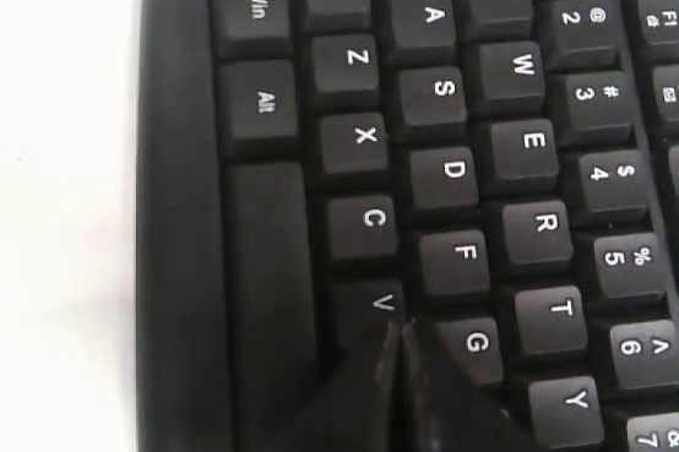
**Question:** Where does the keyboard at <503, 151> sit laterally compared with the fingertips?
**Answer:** 2.4 centimeters right

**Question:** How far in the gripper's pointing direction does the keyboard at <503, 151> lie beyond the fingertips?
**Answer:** 3.2 centimeters

